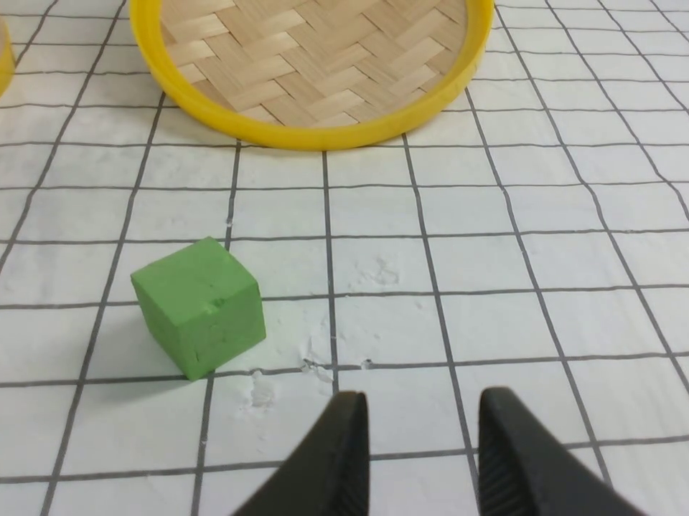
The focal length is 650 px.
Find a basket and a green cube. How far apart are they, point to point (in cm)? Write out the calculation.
Basket: pixel (304, 74), depth ≈ 39.4 cm
Green cube: pixel (196, 287), depth ≈ 23.5 cm
Difference across the image ≈ 12.6 cm
Depth difference = 39.4 - 23.5 = 15.9 cm
Total distance = √(difference across the image² + depth difference²) = √(12.6² + 15.9²) = 20.3 cm
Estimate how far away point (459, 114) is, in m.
0.400
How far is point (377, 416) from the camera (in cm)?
24.1
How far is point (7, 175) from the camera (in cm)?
33.1
